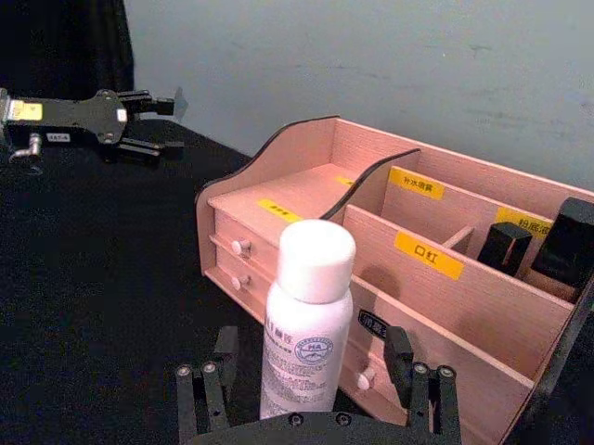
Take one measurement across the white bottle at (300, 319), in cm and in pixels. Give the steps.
Actual span ≈ 4.0 cm
Opposite edges: (267, 317), (349, 323)
Span in pixels = sqrt((349 - 267)^2 + (323 - 317)^2) = 82 px
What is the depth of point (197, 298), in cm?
33.6
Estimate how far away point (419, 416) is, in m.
0.117
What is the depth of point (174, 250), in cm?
40.0
